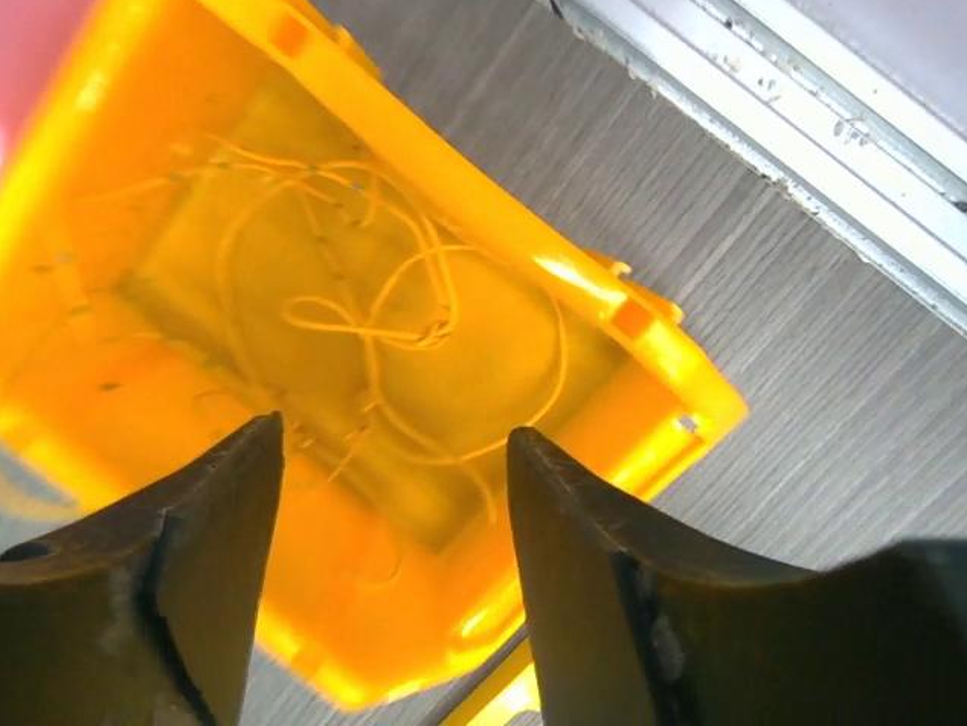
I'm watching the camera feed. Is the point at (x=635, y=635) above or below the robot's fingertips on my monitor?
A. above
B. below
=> B. below
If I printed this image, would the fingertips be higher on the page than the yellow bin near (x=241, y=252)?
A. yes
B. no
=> B. no
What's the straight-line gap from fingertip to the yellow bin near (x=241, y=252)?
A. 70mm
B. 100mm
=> B. 100mm
